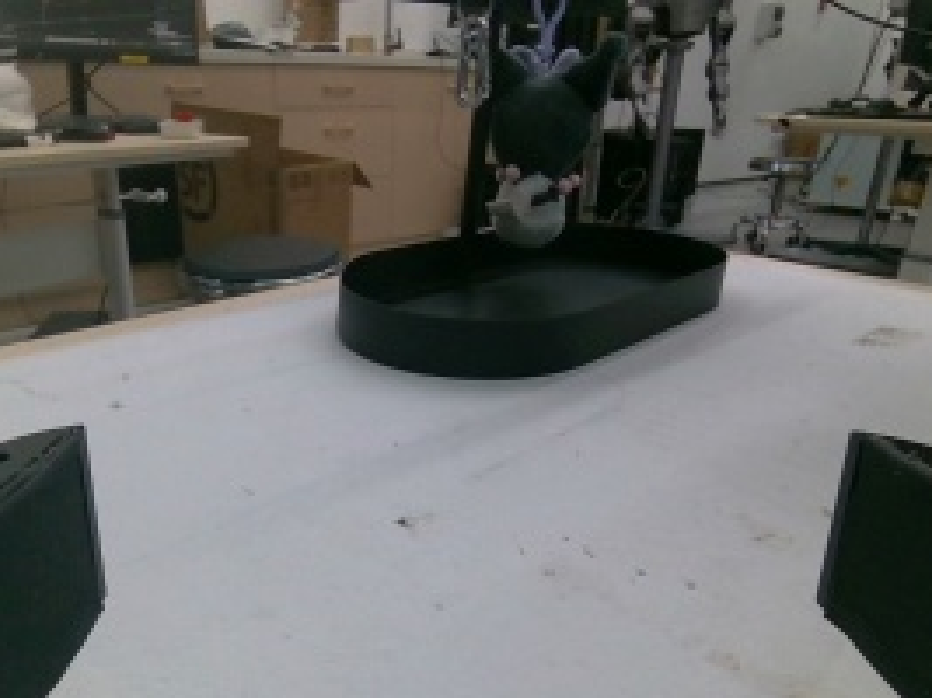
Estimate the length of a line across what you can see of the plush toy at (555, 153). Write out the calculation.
Real span ≈ 11.4 cm
Endpoints: (551, 240), (560, 55)
Span in the image = √((560 - 551)² + (240 - 55)²) = 185 px
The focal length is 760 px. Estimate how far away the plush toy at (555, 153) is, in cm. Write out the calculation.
Distance from the camera = focal length · real span / span in the image = 760 · 11.4 / 185 = 46.8 cm
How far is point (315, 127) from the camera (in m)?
2.783
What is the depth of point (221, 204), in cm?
238.2
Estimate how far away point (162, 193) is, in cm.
241.7
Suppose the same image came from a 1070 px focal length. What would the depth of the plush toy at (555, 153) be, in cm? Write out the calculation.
Distance from the camera = focal length · real span / span in the image = 1070 · 11.4 / 185 = 65.9 cm
